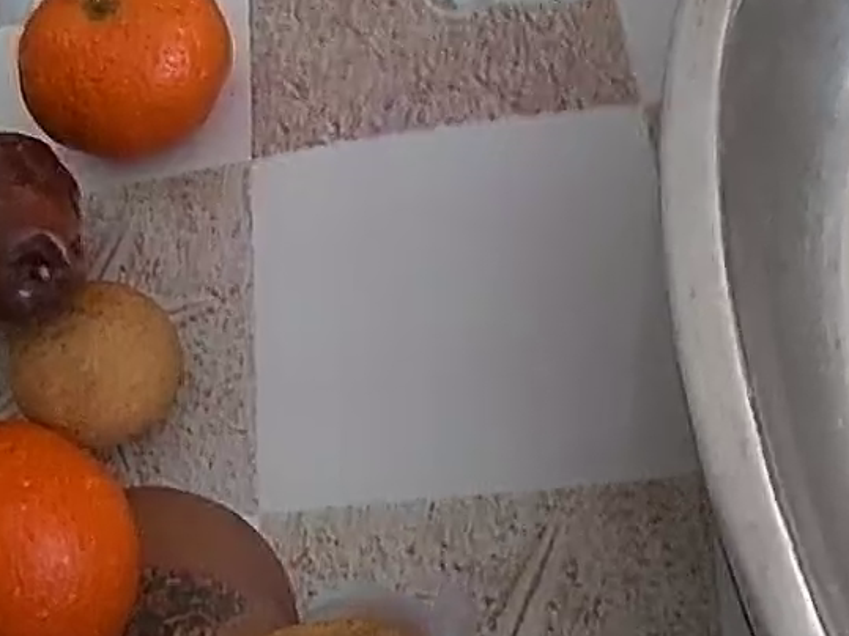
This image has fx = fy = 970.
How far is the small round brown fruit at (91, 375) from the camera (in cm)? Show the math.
True size ≈ 2.5 cm
Opposite edges: (32, 419), (168, 319)
Apparent size = sqrt((168 - 32)^2 + (419 - 319)^2) = 169 px
Distance from the camera = focal length * true size / apparent size = 970 * 2.5 / 169 = 14.3 cm
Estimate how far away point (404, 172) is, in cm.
15.1
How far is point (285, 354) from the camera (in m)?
0.149
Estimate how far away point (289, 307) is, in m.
0.151
